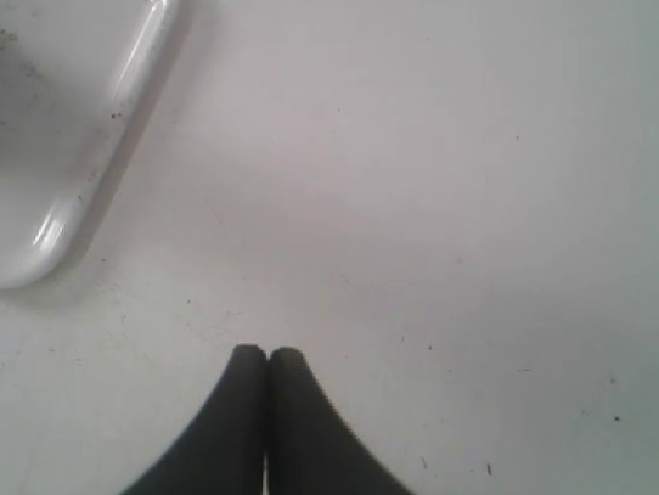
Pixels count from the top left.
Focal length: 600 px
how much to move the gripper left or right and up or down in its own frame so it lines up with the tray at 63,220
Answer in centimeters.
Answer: Left by 9.6 centimeters, then down by 2.1 centimeters.
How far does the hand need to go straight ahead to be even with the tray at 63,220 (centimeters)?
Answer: 17.3 centimeters.
